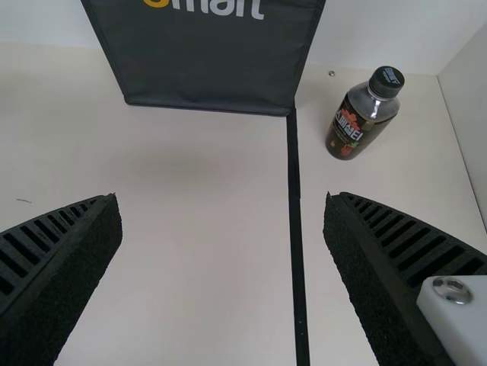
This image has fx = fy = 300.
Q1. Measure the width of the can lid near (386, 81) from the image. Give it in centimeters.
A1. 3.8

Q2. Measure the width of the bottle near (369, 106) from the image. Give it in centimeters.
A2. 7.0

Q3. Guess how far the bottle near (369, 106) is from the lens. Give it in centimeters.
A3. 39.5

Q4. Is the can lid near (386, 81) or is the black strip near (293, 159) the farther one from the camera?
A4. black strip

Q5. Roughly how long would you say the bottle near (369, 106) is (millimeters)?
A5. 164

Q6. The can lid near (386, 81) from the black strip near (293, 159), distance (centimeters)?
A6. 18.4

